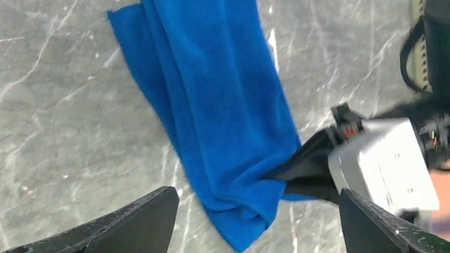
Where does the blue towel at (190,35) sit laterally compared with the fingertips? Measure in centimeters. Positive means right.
-7
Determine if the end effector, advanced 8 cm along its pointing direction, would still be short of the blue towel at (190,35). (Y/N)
Y
